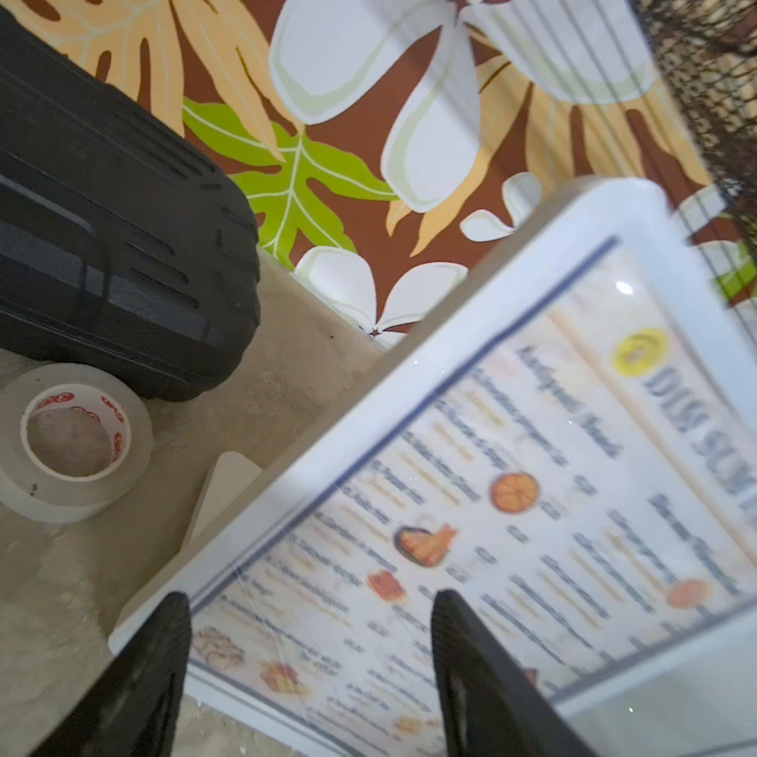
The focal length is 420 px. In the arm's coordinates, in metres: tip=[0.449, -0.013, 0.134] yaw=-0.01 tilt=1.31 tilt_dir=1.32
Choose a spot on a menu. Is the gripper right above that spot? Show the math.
Menu: at (575, 490)
Where the gripper would land: (114, 691)
Gap right in the picture: about 0.066 m
Gap up in the picture: about 0.034 m
Picture right, in the arm's axes = (cos(yaw), sin(yaw)) = (cos(-0.01), sin(-0.01)) = (1.000, -0.010)
Picture up, in the arm's axes = (-sin(yaw), cos(yaw)) = (0.010, 1.000)
Move = gap right * picture right + gap up * picture up = 0.066 * (1.000, -0.010) + 0.034 * (0.010, 1.000) = (0.066, 0.033) m
Target = tip + move = (0.449, -0.013) + (0.066, 0.033) = (0.515, 0.020) m
Length of the move = sqrt(0.066^2 + 0.033^2) = 0.074 m
Lined up (within 0.02 m)? 0.074 >= 0.02, so no
